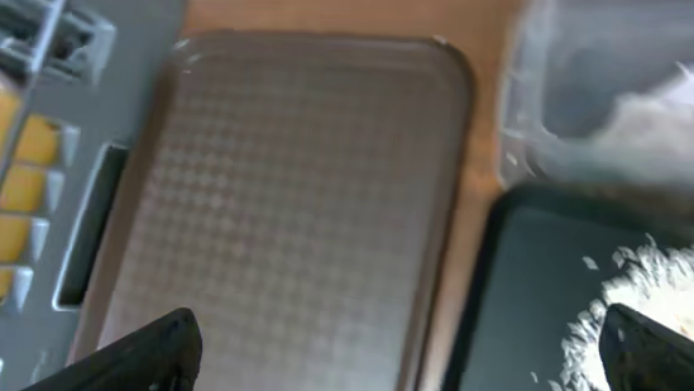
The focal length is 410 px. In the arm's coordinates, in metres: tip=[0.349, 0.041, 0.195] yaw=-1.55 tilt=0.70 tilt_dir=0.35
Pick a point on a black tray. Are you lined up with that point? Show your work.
Black tray: at (551, 227)
Spot straight below the gripper: (469, 306)
Gap right in the picture ≈ 0.057 m
Gap up in the picture ≈ 0.053 m
Picture right, in the arm's axes = (cos(yaw), sin(yaw)) = (cos(-1.55), sin(-1.55)) = (0.021, -1.000)
Picture up, in the arm's axes = (-sin(yaw), cos(yaw)) = (1.000, 0.021)
Move = gap right × picture right + gap up × picture up = 0.057 × (0.021, -1.000) + 0.053 × (1.000, 0.021) = (0.054, -0.056) m
Target = tip + move = (0.349, 0.041) + (0.054, -0.056) = (0.403, -0.015) m
Distance to move = √(0.054² + (-0.056)²) = 0.078 m
Lined up (within 0.02 m)? 0.078 ≥ 0.02, so no
